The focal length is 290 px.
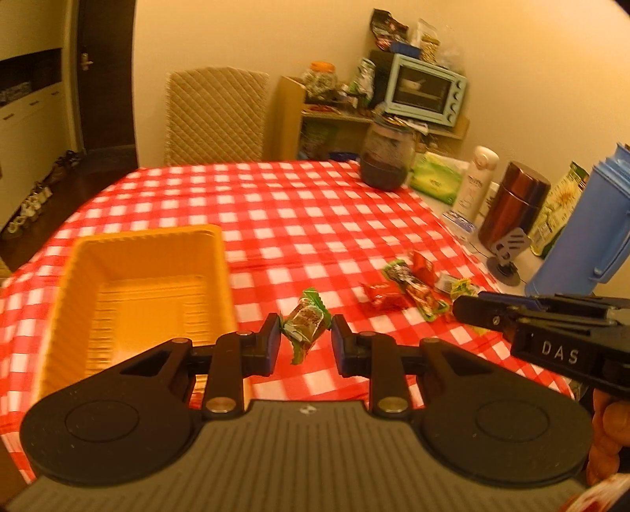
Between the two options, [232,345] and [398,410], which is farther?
[232,345]

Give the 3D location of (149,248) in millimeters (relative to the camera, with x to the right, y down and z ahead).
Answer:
(-211, 0, 354)

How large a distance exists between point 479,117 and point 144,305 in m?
1.546

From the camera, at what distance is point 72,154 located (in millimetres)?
2155

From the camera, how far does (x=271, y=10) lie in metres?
1.040

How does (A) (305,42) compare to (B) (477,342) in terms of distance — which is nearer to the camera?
(B) (477,342)

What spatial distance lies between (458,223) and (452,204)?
15.7 centimetres

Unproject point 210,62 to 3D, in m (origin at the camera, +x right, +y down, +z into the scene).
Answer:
(-0.457, -0.881, 1.134)

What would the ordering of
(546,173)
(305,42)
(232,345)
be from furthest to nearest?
1. (305,42)
2. (546,173)
3. (232,345)

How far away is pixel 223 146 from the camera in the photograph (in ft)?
3.913

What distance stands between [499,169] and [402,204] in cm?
86.5

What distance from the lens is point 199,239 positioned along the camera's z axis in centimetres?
37.4

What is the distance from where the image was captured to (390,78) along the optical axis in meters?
1.127

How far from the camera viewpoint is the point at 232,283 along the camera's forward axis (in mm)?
395

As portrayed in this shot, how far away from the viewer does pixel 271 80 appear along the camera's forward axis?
1269 millimetres

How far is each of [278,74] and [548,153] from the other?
128.2 cm

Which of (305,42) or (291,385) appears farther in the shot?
(305,42)

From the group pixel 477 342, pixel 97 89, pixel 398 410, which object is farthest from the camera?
pixel 97 89

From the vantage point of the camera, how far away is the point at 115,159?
2352mm

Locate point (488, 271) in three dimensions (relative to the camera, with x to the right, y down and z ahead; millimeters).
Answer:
(355, 45, 494)

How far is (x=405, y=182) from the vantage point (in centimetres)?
75.9

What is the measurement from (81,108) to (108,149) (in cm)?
59.7

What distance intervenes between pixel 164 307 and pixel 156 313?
0.046 feet
